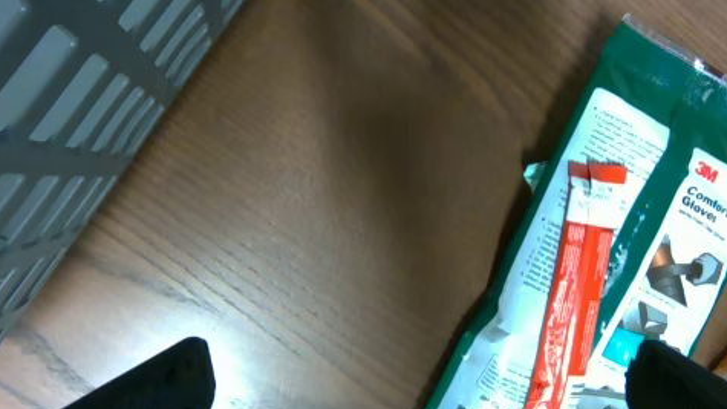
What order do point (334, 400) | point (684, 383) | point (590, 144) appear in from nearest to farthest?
1. point (684, 383)
2. point (590, 144)
3. point (334, 400)

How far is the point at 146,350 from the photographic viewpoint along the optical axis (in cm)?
27.1

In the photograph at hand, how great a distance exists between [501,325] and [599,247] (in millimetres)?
68

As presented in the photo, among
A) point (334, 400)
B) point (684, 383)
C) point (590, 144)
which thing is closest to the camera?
point (684, 383)

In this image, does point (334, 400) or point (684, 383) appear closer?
point (684, 383)

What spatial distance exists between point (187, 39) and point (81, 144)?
65mm

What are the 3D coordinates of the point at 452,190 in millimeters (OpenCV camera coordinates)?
(53, -8, 289)

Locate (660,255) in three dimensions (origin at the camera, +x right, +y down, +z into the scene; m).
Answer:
(0.166, 0.029, 0.262)

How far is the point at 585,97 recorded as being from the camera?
0.260 m

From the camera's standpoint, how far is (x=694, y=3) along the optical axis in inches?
12.19

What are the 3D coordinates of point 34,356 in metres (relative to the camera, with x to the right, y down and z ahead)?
(-0.161, 0.075, 0.265)

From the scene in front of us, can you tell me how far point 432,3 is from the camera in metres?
0.289

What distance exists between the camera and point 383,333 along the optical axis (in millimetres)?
284

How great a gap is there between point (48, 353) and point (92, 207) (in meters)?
0.081

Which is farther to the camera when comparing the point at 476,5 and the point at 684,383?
the point at 476,5

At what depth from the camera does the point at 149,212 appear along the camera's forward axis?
0.271 m

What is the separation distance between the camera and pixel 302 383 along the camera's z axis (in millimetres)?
279

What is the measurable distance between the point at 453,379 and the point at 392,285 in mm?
62

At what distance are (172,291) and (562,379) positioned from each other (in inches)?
8.42

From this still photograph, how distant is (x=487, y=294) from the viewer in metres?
0.291

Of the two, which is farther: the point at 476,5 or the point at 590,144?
the point at 476,5

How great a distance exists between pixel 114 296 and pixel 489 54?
24.6 cm

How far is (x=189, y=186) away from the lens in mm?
273
